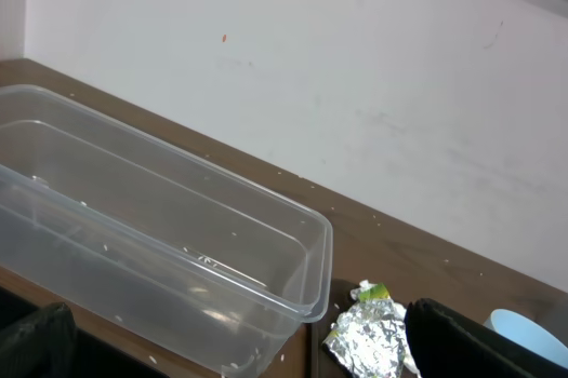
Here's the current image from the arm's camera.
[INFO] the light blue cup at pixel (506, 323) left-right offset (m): right: 0.233
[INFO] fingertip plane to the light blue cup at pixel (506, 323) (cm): 15.4
